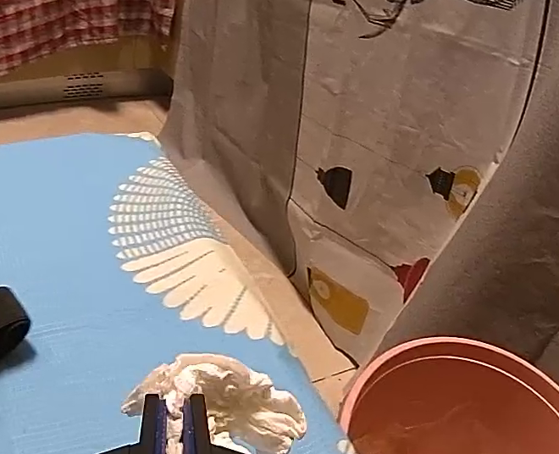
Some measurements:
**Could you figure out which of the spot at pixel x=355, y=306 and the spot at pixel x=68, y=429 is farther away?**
the spot at pixel x=355, y=306

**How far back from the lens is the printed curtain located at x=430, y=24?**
50.9 cm

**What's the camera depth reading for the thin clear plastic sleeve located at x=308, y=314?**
thin clear plastic sleeve not found

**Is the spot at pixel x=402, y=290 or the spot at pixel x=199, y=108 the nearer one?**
the spot at pixel x=402, y=290

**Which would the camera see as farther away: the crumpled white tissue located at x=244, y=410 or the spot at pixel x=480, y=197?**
the spot at pixel x=480, y=197

